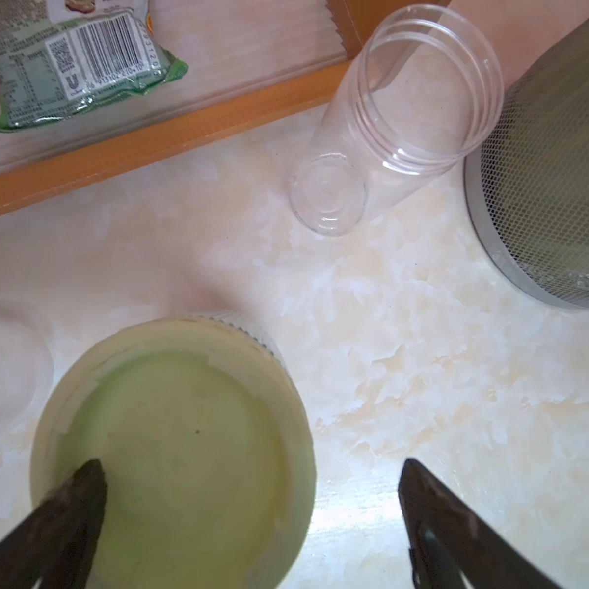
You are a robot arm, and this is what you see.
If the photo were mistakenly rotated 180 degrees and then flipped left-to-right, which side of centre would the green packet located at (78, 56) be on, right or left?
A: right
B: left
B
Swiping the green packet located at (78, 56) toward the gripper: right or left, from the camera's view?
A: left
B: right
B
